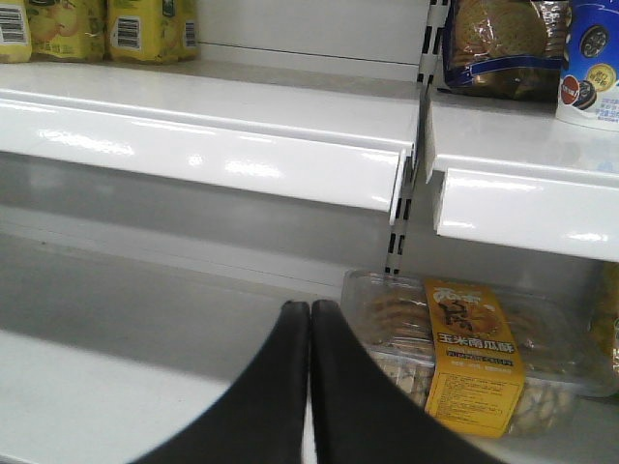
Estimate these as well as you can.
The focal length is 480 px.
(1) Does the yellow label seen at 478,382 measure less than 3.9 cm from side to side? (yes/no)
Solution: No.
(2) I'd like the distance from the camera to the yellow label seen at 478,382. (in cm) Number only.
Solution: 40.7
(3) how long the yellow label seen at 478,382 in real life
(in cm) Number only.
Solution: 15.3
